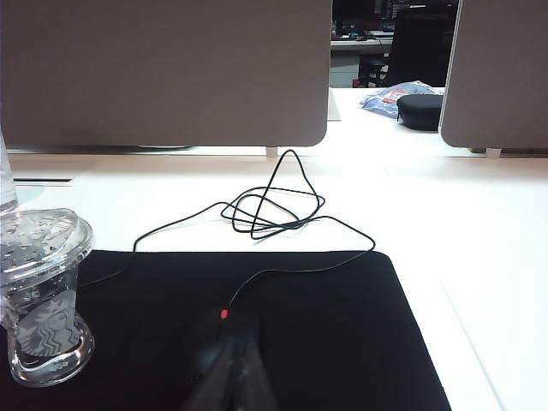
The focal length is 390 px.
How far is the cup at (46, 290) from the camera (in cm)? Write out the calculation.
Real size ≈ 12.5 cm
Endpoints: (46, 210), (47, 385)
Size in the image = √((47 − 46)² + (385 − 210)²) = 175 px
Depth = focal length × real size / size in the image = 390 × 12.5 / 175 = 27.9 cm
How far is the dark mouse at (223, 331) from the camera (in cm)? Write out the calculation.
Real size ≈ 6.4 cm
Endpoints: (181, 357), (253, 314)
Size in the image = √((253 − 181)² + (357 − 314)²) = 84 px
Depth = focal length × real size / size in the image = 390 × 6.4 / 84 = 29.7 cm
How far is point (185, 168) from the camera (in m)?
0.69
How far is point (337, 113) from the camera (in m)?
1.04
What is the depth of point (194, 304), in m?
0.35
